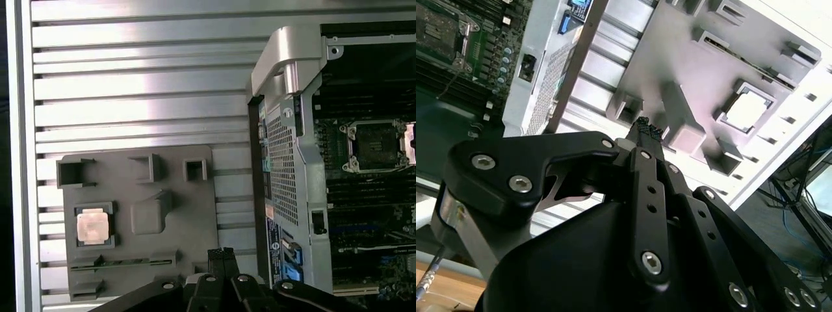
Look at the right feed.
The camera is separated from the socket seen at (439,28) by 31.2 centimeters.
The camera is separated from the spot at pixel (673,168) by 12.8 centimeters.
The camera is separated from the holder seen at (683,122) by 23.6 centimeters.
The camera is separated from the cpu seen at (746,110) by 35.3 centimeters.
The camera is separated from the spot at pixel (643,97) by 36.5 centimeters.
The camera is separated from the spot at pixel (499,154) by 8.0 centimeters.
